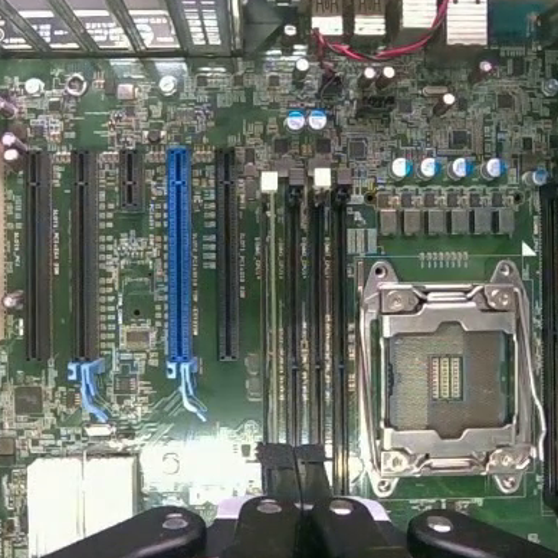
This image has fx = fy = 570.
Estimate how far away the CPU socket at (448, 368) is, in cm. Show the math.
Real span ≈ 8.2 cm
Edges: (447, 283), (451, 473)
Span in pixels = sqrt((451 - 447)^2 + (473 - 283)^2) = 190 px
Distance from the camera = focal length * real span / span in pixels = 570 * 8.2 / 190 = 24.6 cm
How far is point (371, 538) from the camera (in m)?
0.089
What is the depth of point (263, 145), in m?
0.249
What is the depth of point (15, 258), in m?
0.245
